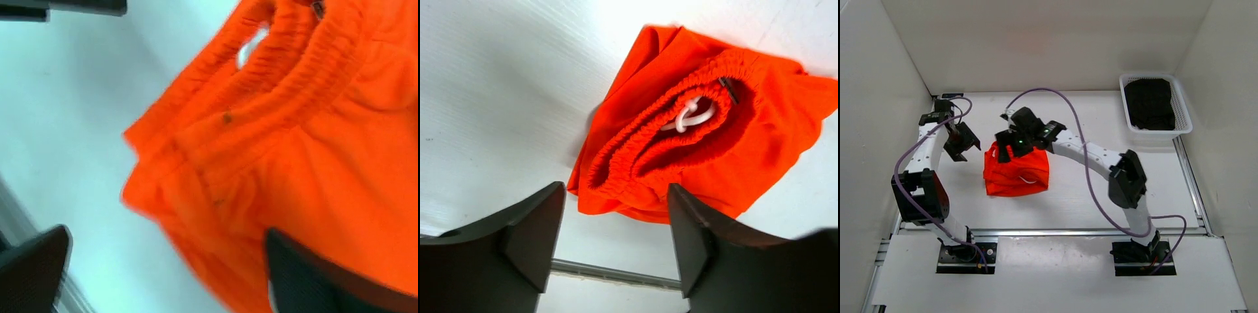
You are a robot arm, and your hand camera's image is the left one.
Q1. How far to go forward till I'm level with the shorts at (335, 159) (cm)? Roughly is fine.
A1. 8

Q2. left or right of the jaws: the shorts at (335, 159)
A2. right

